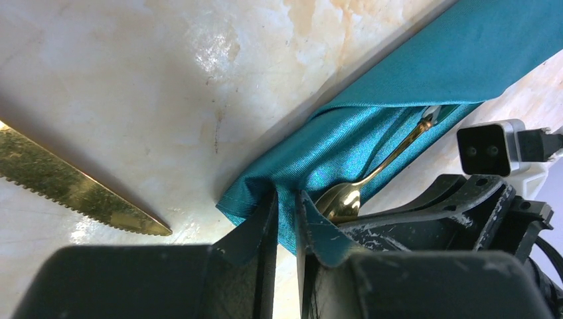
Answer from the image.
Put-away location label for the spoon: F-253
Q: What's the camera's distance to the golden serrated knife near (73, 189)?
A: 93 mm.
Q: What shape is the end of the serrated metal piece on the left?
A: Tapered to a rounded point
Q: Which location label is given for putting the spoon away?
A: F-253
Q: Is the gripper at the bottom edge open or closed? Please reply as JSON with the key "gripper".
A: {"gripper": "closed"}
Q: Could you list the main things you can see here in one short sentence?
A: A golden serrated blade, a golden spoon on teal fabric, a pale mottled surface and black gripper parts are in view.
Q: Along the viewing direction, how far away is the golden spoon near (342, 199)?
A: 159 mm.
